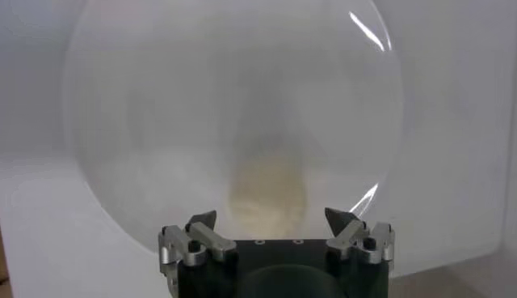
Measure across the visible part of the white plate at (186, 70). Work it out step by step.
Actual size ≈ 32.5 cm
Opposite edges: (65, 124), (401, 124)
Apparent size = 401 − 65 = 336 px
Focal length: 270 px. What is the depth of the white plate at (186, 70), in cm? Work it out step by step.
Depth = focal length × actual size / apparent size = 270 × 32.5 / 336 = 26.1 cm
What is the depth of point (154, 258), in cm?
25.8
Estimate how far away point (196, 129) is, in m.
0.251
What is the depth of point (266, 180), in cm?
27.5
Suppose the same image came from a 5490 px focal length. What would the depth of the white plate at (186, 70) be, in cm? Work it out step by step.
Depth = focal length × actual size / apparent size = 5490 × 32.5 / 336 = 531.0 cm
